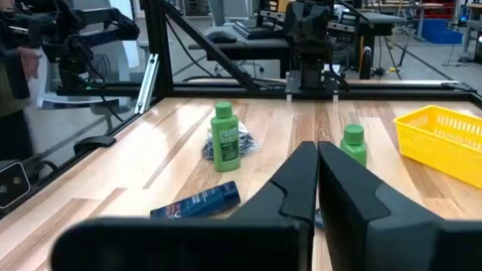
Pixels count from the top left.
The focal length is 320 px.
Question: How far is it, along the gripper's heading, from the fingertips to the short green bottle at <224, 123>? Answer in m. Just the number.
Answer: 0.308

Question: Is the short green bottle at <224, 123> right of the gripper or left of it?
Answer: left

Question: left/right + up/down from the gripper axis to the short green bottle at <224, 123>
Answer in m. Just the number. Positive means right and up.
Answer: -0.095, -0.131

